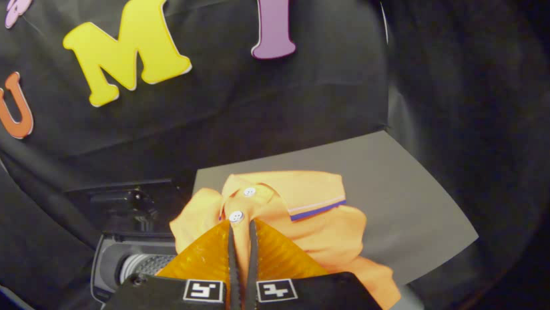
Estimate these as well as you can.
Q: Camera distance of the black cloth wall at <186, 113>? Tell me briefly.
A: Estimated at 61.1 cm.
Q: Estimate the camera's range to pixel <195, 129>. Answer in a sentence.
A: I'd estimate 65.2 cm.
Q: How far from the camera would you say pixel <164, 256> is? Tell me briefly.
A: Roughly 49.0 cm from the viewpoint.
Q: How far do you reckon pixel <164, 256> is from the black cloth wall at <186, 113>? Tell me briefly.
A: Approximately 50.6 cm.
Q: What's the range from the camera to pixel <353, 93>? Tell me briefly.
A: Maybe 64.8 cm.
